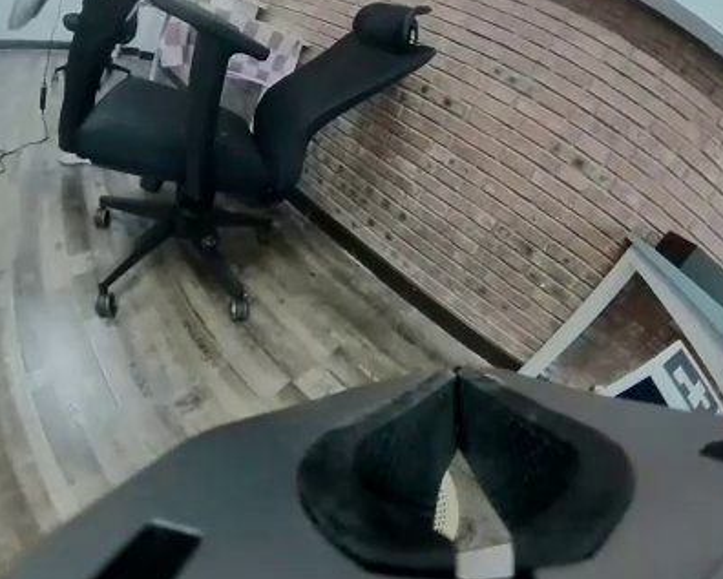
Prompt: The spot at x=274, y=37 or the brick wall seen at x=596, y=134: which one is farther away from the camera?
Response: the spot at x=274, y=37

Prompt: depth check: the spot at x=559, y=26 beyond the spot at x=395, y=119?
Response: no

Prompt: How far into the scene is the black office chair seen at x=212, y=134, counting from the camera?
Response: ~19.7in

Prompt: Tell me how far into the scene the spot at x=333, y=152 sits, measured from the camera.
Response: ~46.3in

